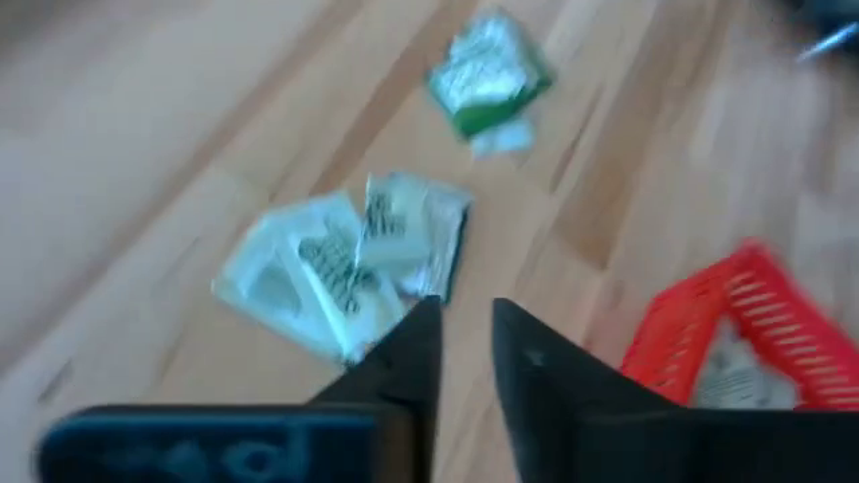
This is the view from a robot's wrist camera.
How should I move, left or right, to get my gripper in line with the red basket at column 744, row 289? The red basket at column 744, row 289? right.
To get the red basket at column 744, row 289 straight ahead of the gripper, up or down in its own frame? Shift down.
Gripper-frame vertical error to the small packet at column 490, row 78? Go 6.0 centimeters up.
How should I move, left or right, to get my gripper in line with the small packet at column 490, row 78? The small packet at column 490, row 78? right.
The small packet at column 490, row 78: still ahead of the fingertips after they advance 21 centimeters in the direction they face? No.
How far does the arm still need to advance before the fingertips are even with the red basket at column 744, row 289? Roughly 8.9 centimeters ahead of the tips.
